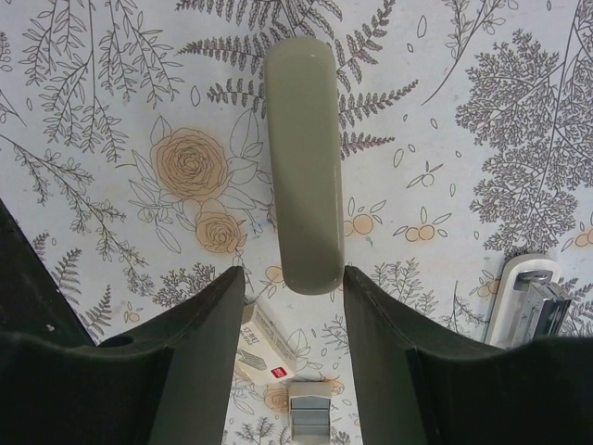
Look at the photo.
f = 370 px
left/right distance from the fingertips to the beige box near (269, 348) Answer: 1.6 centimeters to the left or so.
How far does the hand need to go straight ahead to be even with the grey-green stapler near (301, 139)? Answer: That'd be 3.5 centimeters.
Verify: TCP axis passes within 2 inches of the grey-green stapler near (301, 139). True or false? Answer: true
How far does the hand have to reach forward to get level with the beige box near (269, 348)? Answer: Roughly 0.6 centimeters.
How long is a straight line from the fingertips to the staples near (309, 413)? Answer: I estimate 16.2 centimeters.
